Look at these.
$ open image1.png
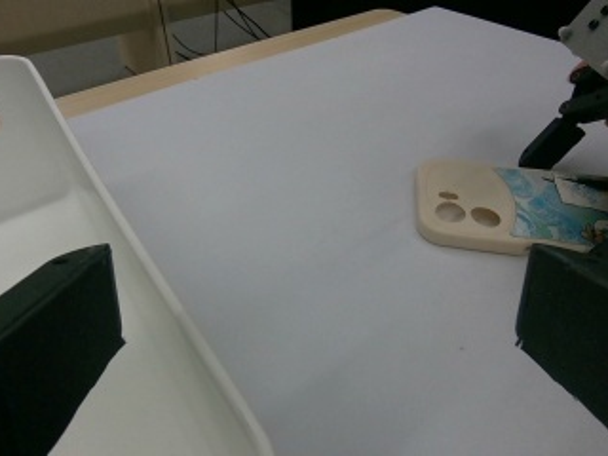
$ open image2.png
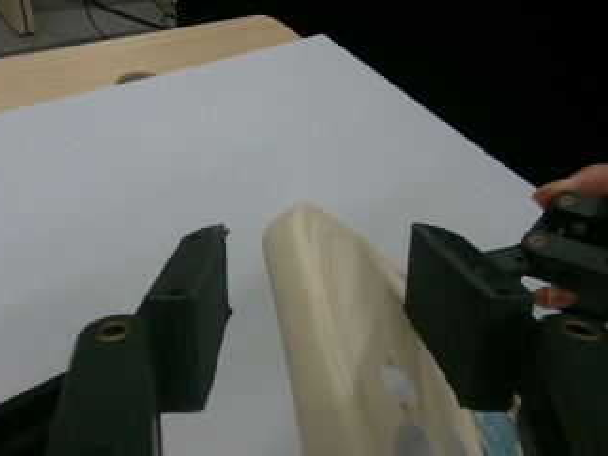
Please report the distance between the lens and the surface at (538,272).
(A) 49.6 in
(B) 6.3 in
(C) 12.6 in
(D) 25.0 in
B
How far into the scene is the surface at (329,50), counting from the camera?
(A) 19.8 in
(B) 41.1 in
A
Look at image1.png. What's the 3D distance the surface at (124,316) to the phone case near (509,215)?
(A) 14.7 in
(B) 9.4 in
B
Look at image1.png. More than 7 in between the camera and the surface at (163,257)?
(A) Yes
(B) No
A
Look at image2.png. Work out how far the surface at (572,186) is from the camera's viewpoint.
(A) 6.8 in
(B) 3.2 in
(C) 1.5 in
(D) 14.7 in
A
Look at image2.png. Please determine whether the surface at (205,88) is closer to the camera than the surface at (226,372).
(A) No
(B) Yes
A
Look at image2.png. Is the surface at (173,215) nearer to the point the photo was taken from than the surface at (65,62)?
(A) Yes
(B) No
A
